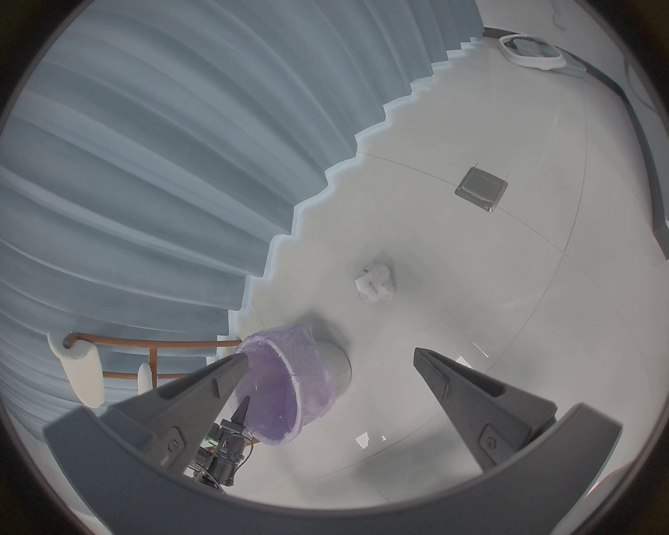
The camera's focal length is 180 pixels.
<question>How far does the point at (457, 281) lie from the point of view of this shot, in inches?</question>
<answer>~14.5 in.</answer>
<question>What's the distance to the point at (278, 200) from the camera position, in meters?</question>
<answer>~0.648 m.</answer>
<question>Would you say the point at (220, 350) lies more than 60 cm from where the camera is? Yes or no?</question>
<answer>Yes.</answer>
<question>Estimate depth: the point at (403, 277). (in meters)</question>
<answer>~0.447 m.</answer>
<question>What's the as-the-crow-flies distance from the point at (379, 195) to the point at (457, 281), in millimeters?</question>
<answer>~351 mm.</answer>
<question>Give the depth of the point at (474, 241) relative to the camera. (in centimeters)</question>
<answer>~36.5 cm.</answer>
